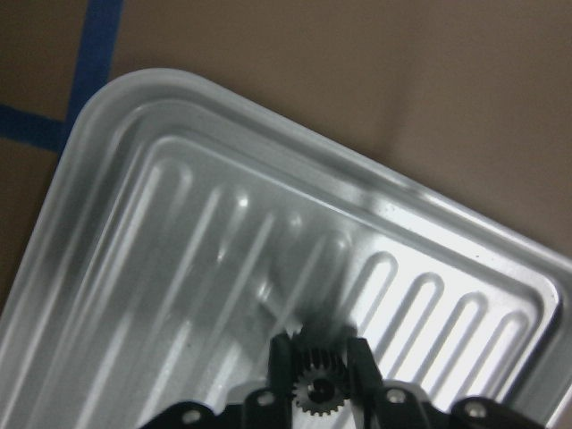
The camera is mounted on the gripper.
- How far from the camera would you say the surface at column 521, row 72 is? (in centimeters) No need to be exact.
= 14
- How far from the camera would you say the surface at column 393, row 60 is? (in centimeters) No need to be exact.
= 14
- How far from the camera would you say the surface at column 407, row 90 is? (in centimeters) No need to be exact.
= 14
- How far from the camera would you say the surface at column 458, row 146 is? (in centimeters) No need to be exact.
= 15
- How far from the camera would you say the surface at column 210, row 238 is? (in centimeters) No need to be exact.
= 14
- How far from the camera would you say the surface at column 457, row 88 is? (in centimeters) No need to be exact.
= 14
